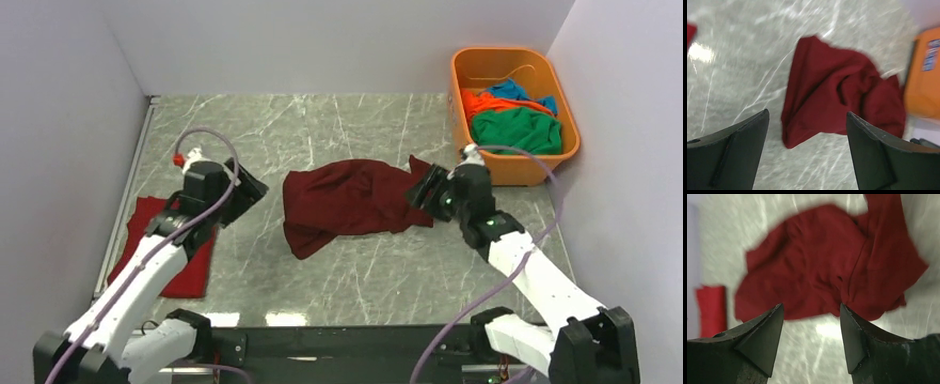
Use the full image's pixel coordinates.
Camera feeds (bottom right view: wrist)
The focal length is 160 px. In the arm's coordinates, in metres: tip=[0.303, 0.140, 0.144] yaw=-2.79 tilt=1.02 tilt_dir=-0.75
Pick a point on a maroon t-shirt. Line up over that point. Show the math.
Maroon t-shirt: at (825, 269)
Where the gripper would land: (855, 300)
Error right in the picture ~ -0.061 m
Error up in the picture ~ 0.051 m
Picture right, in the arm's axes = (cos(yaw), sin(yaw)) = (cos(-2.79), sin(-2.79)) = (-0.939, -0.344)
Picture up, in the arm's axes = (-sin(yaw), cos(yaw)) = (0.344, -0.939)
Move = error right * picture right + error up * picture up = -0.061 * (-0.939, -0.344) + 0.051 * (0.344, -0.939) = (0.075, -0.027) m
Target = tip + move = (0.303, 0.140) + (0.075, -0.027) = (0.378, 0.113) m
Distance to move = sqrt(0.075**2 + (-0.027)**2) = 0.080 m
Lined up before the move (within 0.02 m)? 0.080 >= 0.02, so no
